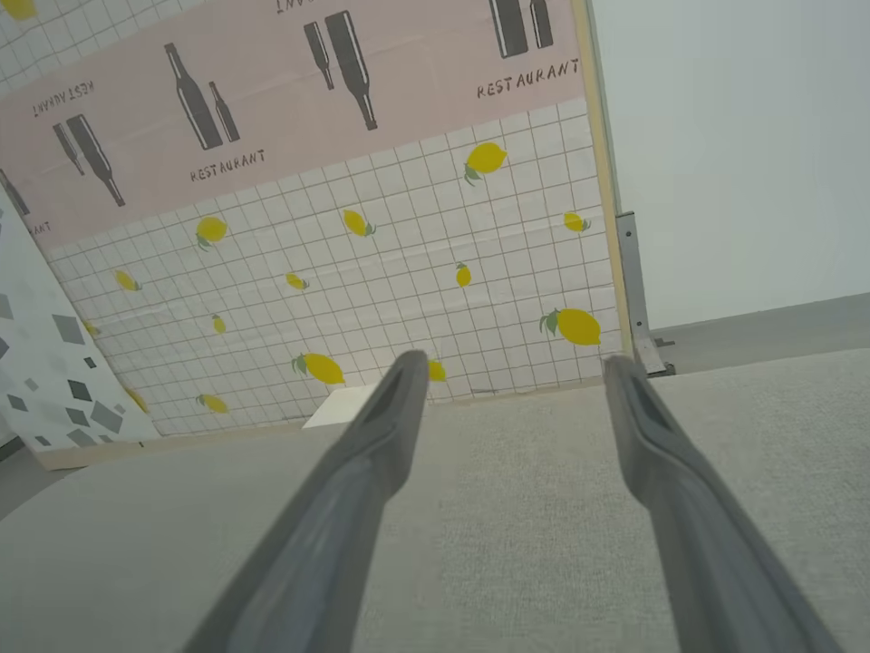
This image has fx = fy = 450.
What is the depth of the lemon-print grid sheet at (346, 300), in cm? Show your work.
True size ≈ 44.8 cm
Endpoints: (313, 170), (367, 383)
Size in the image = √((367 - 313)² + (383 - 170)²) = 220 px
Depth = focal length × true size / size in the image = 450 × 44.8 / 220 = 91.6 cm
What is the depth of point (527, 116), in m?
0.724
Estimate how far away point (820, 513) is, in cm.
23.2
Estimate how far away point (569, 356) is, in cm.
89.2
